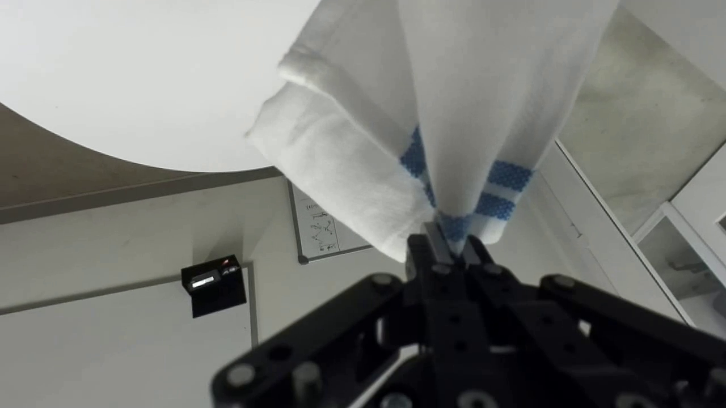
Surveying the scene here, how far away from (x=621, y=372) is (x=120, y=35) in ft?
2.744

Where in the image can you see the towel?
(487,74)

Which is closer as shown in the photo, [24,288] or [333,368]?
[333,368]

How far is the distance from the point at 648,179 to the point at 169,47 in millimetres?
2333

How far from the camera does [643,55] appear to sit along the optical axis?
5.220ft

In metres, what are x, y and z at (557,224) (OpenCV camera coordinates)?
(0.794, 0.078, 1.715)

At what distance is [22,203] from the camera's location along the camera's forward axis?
5.819ft

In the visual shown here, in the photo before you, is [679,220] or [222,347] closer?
[222,347]

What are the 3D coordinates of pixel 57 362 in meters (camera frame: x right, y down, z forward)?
(-1.059, 0.543, 1.436)

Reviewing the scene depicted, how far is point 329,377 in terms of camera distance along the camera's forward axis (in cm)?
9.9

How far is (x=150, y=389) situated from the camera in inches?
54.47

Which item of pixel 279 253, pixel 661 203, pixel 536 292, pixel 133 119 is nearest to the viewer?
pixel 536 292

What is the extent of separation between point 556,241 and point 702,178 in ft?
3.380

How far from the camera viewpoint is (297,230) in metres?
1.698

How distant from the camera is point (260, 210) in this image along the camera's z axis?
1.772m

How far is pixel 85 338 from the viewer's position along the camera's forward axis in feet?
4.851

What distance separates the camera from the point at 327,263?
1.639 m

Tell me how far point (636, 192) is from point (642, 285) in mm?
943
